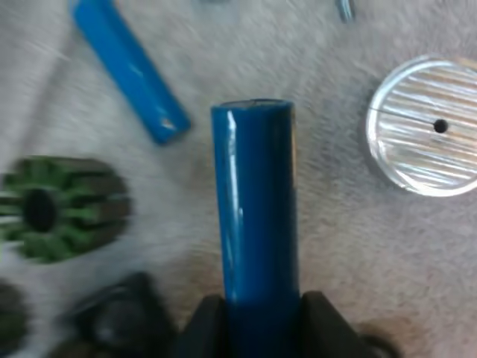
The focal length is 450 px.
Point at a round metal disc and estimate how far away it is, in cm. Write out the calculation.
Pixel: (425, 123)
Opposite edges: (421, 56), (421, 195)
Size in the image = 195 − 56 = 139 px
Real size ≈ 4.9 cm
Depth = focal length × real size / size in the image = 450 × 4.9 / 139 = 15.9 cm
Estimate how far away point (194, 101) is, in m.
0.198
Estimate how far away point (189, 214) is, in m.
0.203
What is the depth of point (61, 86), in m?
0.204
